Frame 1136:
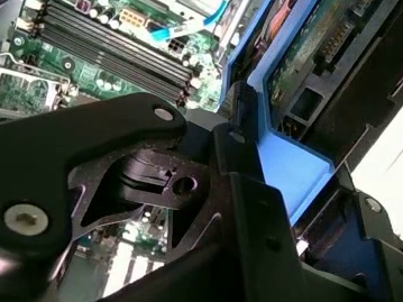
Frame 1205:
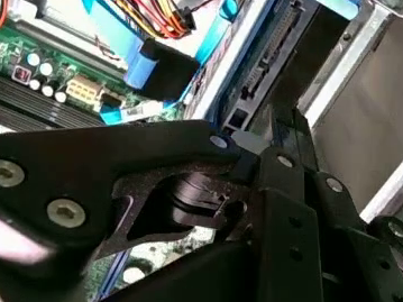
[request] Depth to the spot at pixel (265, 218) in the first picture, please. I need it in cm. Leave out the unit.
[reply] 9
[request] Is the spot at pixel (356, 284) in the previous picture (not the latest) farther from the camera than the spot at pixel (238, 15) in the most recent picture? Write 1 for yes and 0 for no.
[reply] 0
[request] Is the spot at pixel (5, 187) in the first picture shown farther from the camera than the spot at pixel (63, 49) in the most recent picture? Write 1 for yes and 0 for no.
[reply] 0
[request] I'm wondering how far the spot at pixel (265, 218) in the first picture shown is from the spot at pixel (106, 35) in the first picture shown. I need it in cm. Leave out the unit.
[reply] 33
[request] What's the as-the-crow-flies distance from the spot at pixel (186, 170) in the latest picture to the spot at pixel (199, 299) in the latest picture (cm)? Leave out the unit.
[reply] 4
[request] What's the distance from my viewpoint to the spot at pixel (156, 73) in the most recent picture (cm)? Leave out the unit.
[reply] 11
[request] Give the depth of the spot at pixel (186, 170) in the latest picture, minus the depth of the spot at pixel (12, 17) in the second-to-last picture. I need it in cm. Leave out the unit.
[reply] -29
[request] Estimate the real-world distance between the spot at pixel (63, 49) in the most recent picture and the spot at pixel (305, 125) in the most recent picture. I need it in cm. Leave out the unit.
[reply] 22
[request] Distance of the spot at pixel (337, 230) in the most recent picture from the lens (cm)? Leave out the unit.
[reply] 10
